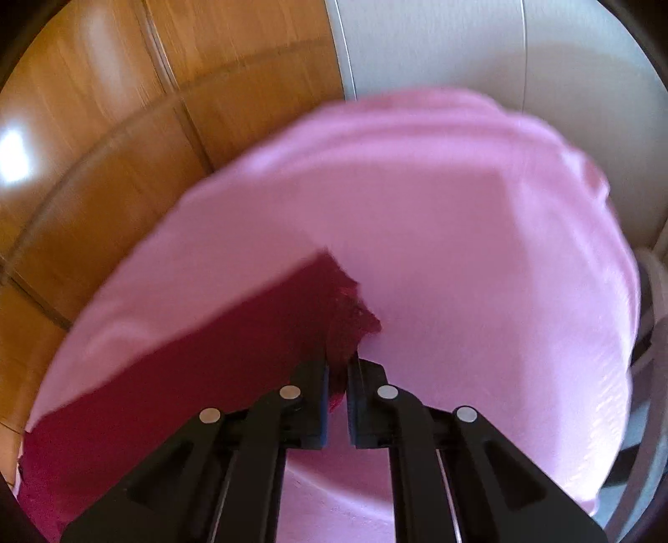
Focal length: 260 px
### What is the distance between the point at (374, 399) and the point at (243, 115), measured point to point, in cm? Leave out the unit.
51

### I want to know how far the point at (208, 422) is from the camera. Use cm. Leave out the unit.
6

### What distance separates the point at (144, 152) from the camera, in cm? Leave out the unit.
29

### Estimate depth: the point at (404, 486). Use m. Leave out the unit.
0.04

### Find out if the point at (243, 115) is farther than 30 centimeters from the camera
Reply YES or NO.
YES.

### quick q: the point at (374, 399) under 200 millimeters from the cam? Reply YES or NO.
YES.

